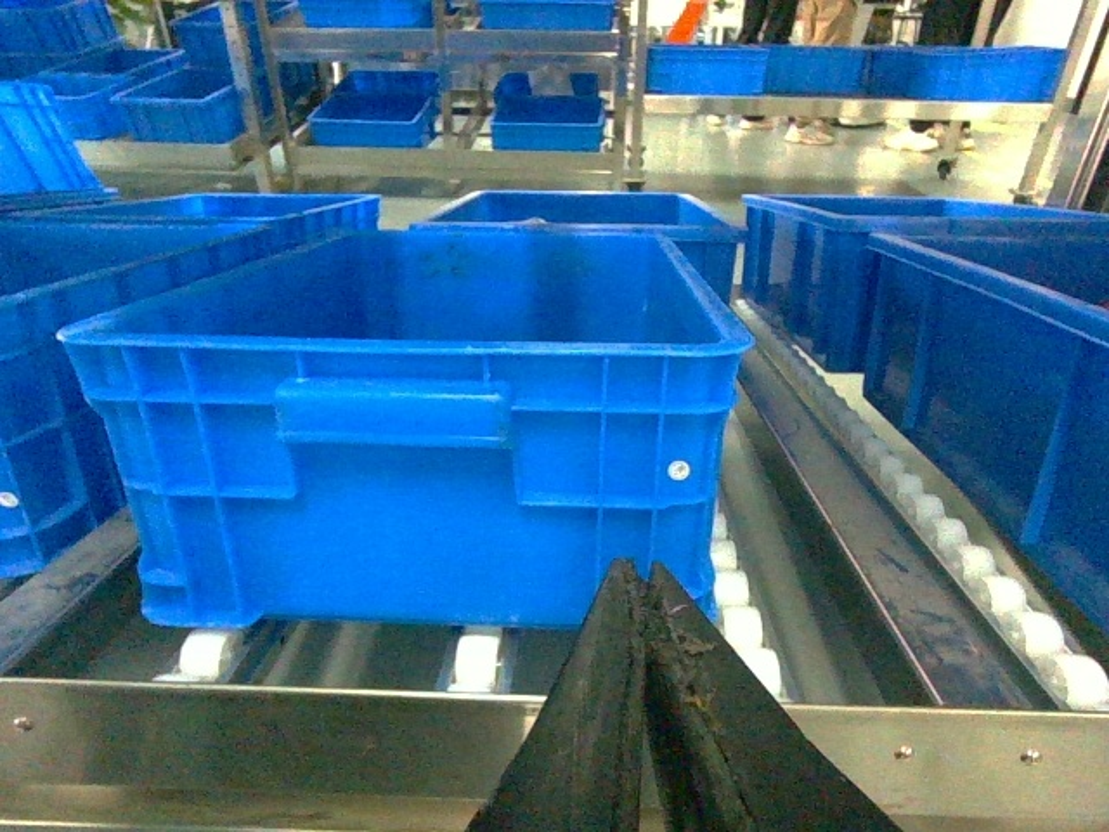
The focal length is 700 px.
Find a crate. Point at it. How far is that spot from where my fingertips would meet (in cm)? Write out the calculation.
Where the fingertips would meet: at (627, 587), depth ~ 10.1 cm
Crate: at (399, 434), depth ~ 30.6 cm
Forward = object depth - fingertip depth = 30.6 - 10.1 = 20.5 cm
Right of the fingertips ~ -8.2 cm
Down from the fingertips ~ -2.1 cm
Distance = sqrt(forward**2 + right**2 + down**2) = sqrt(20.5**2 + (-8.2)**2 + (-2.1)**2) = 22.2 cm
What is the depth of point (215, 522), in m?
0.348
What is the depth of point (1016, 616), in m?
0.412
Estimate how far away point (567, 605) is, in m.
0.363
